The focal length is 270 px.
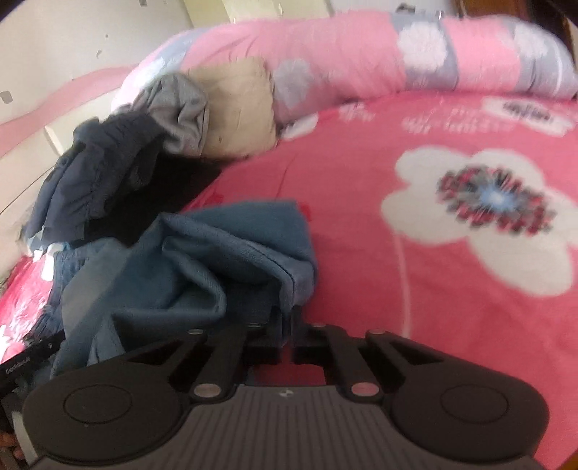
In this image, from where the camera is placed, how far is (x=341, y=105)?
55.4 cm

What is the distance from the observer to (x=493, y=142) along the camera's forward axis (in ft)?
0.952

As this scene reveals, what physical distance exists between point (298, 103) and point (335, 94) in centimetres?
8.4

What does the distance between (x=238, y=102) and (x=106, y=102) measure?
1086 millimetres

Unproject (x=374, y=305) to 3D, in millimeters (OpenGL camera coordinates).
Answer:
(63, -41, -185)

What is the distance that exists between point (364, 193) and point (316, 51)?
38.3 centimetres

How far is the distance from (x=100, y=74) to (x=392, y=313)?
1665 mm

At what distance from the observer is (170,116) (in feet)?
1.365

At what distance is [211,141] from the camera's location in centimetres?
49.1

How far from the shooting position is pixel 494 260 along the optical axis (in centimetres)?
16.9

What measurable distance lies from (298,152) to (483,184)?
30.2 centimetres

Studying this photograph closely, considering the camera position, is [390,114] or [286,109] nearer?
[390,114]

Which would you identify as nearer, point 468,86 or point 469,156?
point 469,156

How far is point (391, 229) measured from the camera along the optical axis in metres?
0.238

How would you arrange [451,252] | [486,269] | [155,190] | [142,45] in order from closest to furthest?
[486,269] → [451,252] → [155,190] → [142,45]

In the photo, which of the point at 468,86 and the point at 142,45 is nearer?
the point at 468,86

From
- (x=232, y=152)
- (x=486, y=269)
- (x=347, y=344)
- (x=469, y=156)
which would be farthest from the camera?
(x=232, y=152)

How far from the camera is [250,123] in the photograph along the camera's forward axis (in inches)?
19.67

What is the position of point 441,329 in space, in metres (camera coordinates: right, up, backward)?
(0.100, -0.053, -0.147)

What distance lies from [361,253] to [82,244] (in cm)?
40.4

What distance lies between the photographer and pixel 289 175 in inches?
15.30

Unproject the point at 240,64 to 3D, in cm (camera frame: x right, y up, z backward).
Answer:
(-10.1, 39.9, -48.6)

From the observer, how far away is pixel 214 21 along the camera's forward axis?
1.522m
